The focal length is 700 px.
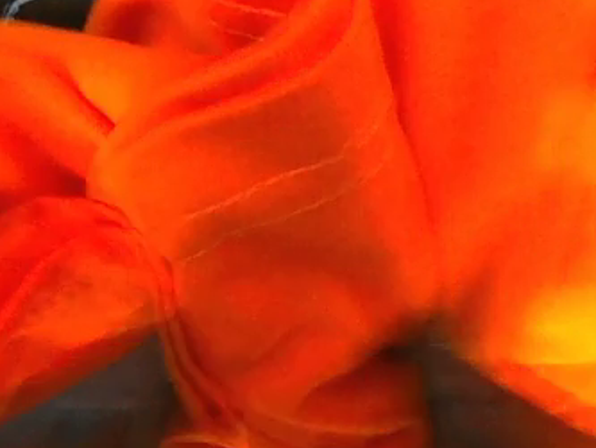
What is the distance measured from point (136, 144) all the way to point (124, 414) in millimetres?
51

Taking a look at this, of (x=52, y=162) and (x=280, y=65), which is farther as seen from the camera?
(x=52, y=162)

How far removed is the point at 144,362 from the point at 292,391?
25 millimetres

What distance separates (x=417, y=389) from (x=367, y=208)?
3.2cm

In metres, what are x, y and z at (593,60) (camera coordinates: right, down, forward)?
(0.053, -0.030, 0.125)

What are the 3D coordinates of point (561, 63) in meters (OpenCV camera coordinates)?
(0.047, -0.029, 0.124)

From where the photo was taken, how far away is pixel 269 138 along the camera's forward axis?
0.116 metres

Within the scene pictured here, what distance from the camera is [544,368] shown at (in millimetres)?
128

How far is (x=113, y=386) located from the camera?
9.6cm

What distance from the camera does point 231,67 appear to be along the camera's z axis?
11.6 cm

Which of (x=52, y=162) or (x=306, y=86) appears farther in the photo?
(x=52, y=162)

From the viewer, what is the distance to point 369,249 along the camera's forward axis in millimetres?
119

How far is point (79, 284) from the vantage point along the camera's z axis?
0.126 m

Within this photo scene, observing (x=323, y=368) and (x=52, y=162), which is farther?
(x=52, y=162)

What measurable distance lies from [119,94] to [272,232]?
39 millimetres

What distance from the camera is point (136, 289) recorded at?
125 millimetres

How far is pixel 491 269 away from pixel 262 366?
44mm

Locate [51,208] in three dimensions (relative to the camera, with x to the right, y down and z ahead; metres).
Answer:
(-0.048, -0.003, 0.136)

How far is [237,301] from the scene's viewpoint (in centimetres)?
11.8

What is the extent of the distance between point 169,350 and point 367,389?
34 mm

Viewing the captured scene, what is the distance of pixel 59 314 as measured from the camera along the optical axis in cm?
12.5
